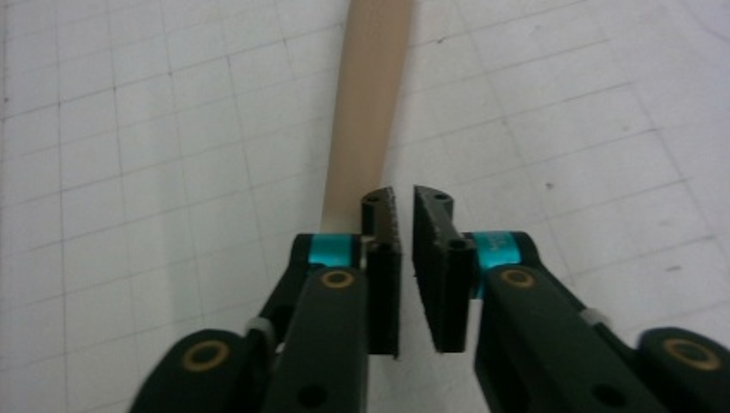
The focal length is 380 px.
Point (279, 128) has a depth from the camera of 14 centimeters.
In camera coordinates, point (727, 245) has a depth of 12 centimeters.
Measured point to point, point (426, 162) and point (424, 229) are 5 centimeters apart.
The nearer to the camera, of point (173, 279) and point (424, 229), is point (424, 229).
